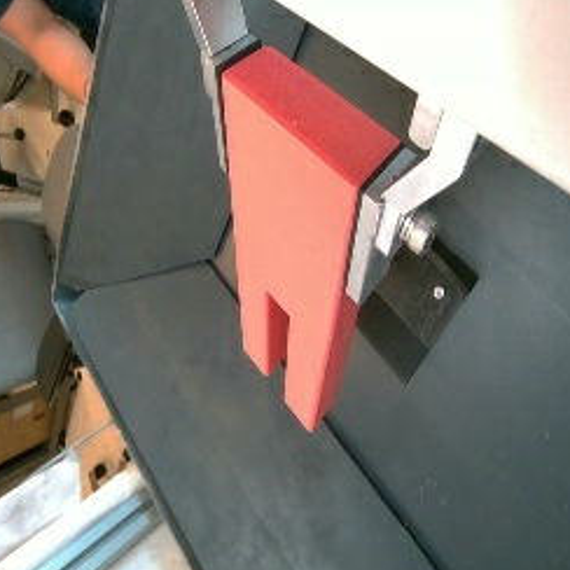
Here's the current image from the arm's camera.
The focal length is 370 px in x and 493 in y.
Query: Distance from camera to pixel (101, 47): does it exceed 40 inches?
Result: no
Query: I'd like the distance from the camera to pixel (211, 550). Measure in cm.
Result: about 43.9 centimeters
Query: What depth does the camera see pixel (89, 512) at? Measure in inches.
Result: about 18.6 inches
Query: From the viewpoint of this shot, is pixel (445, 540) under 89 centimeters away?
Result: yes
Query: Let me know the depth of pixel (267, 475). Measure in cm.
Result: about 46.3 centimeters
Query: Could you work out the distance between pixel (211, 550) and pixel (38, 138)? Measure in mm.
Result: about 2563 millimeters
